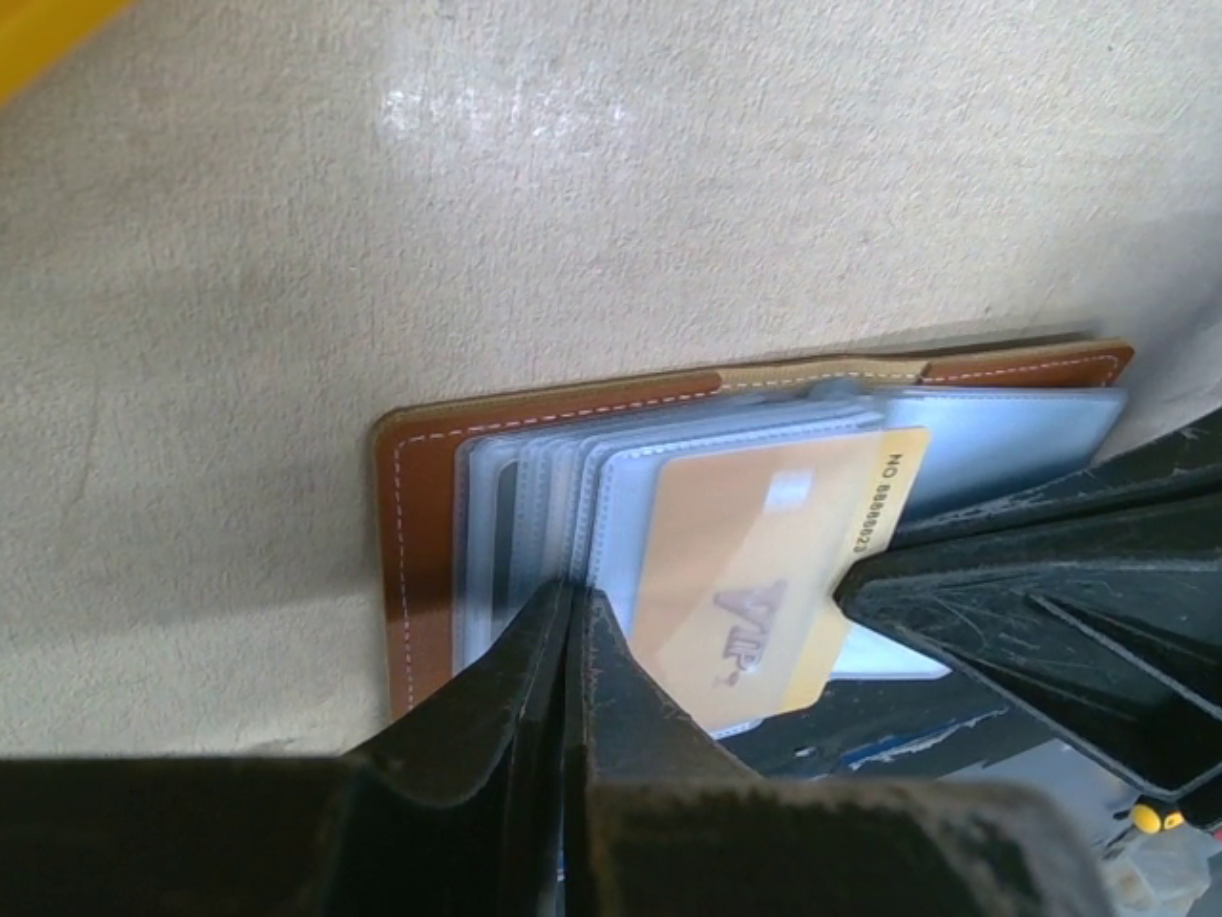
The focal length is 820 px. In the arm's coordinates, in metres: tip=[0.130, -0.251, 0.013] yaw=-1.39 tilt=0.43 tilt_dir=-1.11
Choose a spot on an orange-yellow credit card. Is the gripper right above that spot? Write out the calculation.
Orange-yellow credit card: pixel (747, 564)
Going straight down, the gripper lands at: (548, 558)
Error right in the picture ≈ 0.034 m
Error up in the picture ≈ -0.002 m
Picture right, in the arm's axes = (cos(yaw), sin(yaw)) = (cos(-1.39), sin(-1.39)) = (0.180, -0.984)
Picture up, in the arm's axes = (-sin(yaw), cos(yaw)) = (0.984, 0.180)
Move = error right × picture right + error up × picture up = 0.034 × (0.180, -0.984) + (-0.002) × (0.984, 0.180) = (0.004, -0.034) m
New position = tip + move = (0.130, -0.251) + (0.004, -0.034) = (0.134, -0.285) m
Distance to move = √(0.004² + (-0.034)²) = 0.034 m
Lined up (within 0.02 m)? 0.034 ≥ 0.02, so no
